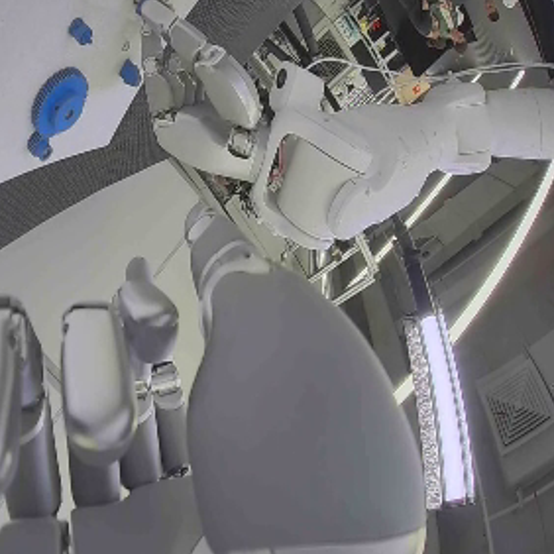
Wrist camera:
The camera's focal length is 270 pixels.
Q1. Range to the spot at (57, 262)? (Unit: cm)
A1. Roughly 85.6 centimeters.

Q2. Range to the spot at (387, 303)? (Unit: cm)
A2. Roughly 297.5 centimeters.

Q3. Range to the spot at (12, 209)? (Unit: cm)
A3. Roughly 22.2 centimeters.

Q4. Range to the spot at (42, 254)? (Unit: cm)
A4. Roughly 79.5 centimeters.

